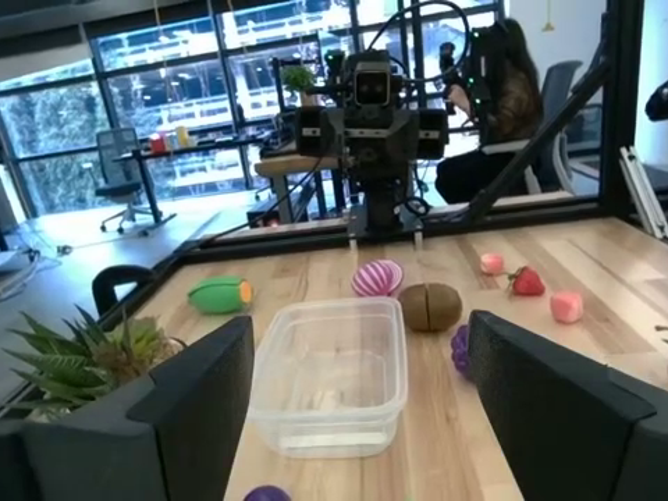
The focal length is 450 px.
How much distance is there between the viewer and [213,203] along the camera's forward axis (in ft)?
14.640

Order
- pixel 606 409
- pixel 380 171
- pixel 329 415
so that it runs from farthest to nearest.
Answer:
1. pixel 380 171
2. pixel 329 415
3. pixel 606 409

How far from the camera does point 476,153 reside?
2.235 meters

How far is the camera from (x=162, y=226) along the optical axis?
4228 millimetres

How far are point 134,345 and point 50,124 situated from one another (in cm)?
502.4

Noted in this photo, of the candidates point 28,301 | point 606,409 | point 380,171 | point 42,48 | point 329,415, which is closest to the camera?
point 606,409

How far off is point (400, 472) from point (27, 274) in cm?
425.4

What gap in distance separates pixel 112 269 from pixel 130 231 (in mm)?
3917

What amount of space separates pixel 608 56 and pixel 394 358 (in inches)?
23.51

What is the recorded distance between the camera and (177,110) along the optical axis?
14.175ft

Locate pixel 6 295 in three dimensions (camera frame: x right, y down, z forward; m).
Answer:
(-2.541, 0.350, 3.357)

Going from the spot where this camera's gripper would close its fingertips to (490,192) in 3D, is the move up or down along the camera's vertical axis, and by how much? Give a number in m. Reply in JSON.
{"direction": "up", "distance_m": 0.113}

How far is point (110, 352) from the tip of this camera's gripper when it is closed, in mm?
271

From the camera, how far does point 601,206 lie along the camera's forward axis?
0.729 metres

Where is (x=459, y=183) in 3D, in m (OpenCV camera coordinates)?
(0.634, -0.341, 2.315)

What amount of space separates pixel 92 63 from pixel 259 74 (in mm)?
1633

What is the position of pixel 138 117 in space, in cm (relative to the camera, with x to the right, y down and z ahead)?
(-192.9, -130.7, 436.1)

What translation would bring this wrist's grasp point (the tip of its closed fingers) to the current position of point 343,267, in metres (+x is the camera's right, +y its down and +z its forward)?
(0.007, 0.006, 0.573)

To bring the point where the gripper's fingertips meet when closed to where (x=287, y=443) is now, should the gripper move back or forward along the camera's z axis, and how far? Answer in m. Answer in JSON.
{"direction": "forward", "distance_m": 0.219}

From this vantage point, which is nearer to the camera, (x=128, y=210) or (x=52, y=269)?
(x=52, y=269)

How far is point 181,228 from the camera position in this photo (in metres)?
4.002

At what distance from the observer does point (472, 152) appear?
2276mm

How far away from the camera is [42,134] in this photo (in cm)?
442.2

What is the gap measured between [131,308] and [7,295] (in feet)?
11.611

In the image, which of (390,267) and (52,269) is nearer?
(390,267)

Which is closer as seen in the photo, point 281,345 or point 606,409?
point 606,409

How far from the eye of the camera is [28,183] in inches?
179.11
